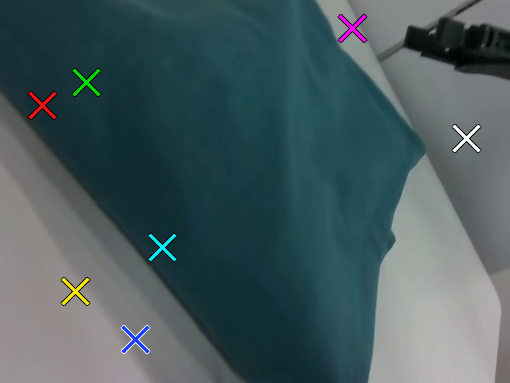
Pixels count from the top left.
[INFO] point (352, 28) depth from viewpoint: 0.713 m
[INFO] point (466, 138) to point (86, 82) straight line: 0.655 m
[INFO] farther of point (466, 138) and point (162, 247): Point (466, 138)
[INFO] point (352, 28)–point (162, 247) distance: 0.612 m
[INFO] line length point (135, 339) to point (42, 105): 0.093 m
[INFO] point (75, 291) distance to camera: 0.170 m
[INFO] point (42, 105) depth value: 0.179 m
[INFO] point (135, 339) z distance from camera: 0.180 m
